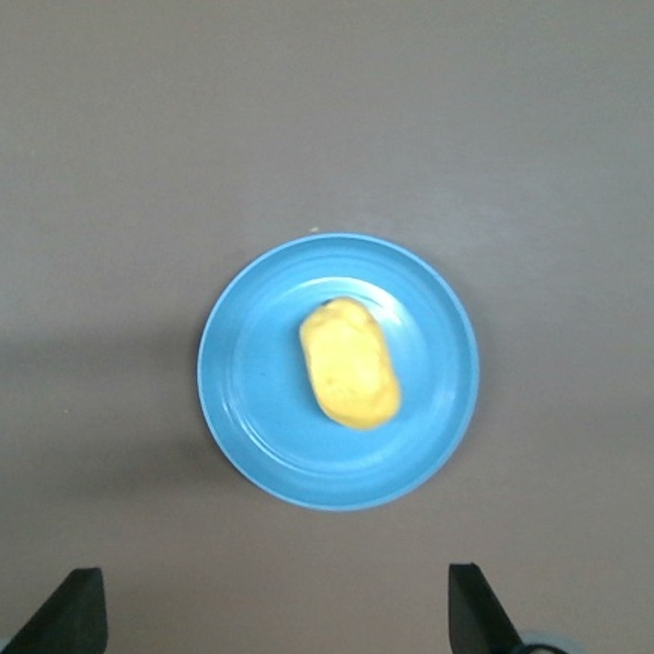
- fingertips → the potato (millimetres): 227
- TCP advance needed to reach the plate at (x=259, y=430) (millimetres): 264
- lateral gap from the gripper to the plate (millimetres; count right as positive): -27
